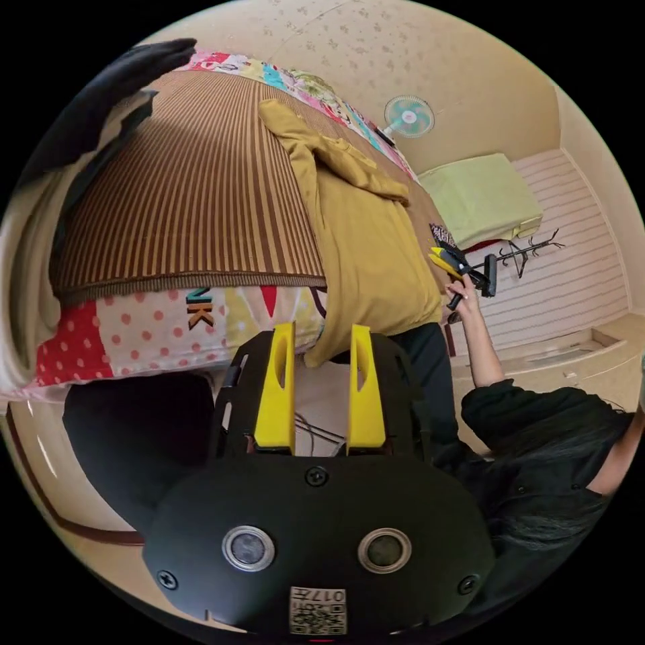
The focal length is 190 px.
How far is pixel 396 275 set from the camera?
1.151 feet

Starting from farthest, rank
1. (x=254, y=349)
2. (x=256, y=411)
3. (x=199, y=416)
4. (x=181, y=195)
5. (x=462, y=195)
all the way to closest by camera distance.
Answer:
(x=462, y=195), (x=199, y=416), (x=181, y=195), (x=254, y=349), (x=256, y=411)

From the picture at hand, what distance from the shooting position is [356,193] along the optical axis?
0.37 metres

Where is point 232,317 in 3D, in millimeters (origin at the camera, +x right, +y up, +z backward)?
(-88, 11, -169)

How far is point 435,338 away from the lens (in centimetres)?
50.8

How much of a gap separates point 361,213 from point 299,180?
0.14m

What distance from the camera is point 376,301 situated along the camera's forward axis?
0.30 meters

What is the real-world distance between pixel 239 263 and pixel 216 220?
0.193 ft

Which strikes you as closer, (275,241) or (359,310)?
(275,241)

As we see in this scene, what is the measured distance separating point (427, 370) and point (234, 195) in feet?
1.76

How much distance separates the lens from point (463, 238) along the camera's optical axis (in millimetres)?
1586

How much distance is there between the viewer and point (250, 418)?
2.61 inches

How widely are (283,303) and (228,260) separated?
7.4 centimetres

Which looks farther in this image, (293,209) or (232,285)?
(293,209)

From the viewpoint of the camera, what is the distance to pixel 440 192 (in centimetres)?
158.2

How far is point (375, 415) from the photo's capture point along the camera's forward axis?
0.228 feet

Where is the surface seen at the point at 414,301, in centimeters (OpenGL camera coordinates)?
(20.4, 6.4, -40.1)

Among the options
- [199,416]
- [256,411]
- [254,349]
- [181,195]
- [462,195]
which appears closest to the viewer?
[256,411]

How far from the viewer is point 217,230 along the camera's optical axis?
0.16 metres

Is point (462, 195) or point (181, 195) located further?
point (462, 195)

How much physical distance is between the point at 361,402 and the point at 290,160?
0.40 m

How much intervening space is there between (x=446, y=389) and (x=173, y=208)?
629 millimetres

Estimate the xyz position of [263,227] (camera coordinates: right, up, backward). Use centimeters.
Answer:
(-7.2, 11.9, -19.6)
